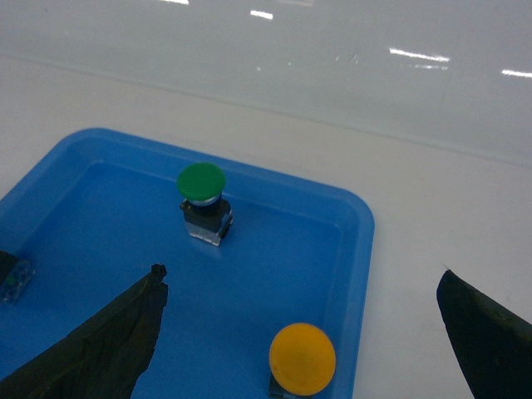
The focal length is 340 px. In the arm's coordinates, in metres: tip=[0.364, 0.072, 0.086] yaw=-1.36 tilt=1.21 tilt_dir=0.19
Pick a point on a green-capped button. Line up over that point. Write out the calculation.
Green-capped button: at (201, 184)
Spot straight below the gripper: (278, 372)
Gap right in the picture: about -0.063 m
Gap up in the picture: about 0.138 m
Picture right, in the arm's axes = (cos(yaw), sin(yaw)) = (cos(-1.36), sin(-1.36)) = (0.209, -0.978)
Picture up, in the arm's axes = (-sin(yaw), cos(yaw)) = (0.978, 0.209)
Move = gap right * picture right + gap up * picture up = -0.063 * (0.209, -0.978) + 0.138 * (0.978, 0.209) = (0.122, 0.090) m
New position = tip + move = (0.364, 0.072) + (0.122, 0.090) = (0.486, 0.162) m
Distance to move = sqrt(0.122^2 + 0.090^2) = 0.152 m
Lined up before moving (within 0.02 m)? 0.152 >= 0.02, so no
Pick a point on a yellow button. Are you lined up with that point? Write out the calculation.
Yellow button: at (301, 360)
Spot straight below the gripper: (278, 372)
Gap right in the picture: about 0.014 m
Gap up in the picture: about 0.007 m
Picture right, in the arm's axes = (cos(yaw), sin(yaw)) = (cos(-1.36), sin(-1.36)) = (0.209, -0.978)
Picture up, in the arm's axes = (-sin(yaw), cos(yaw)) = (0.978, 0.209)
Move = gap right * picture right + gap up * picture up = 0.014 * (0.209, -0.978) + 0.007 * (0.978, 0.209) = (0.010, -0.012) m
New position = tip + move = (0.364, 0.072) + (0.010, -0.012) = (0.374, 0.060) m
Distance to move = sqrt(0.010^2 + (-0.012)^2) = 0.016 m
Lined up (within 0.02 m)? 0.016 < 0.02, so yes
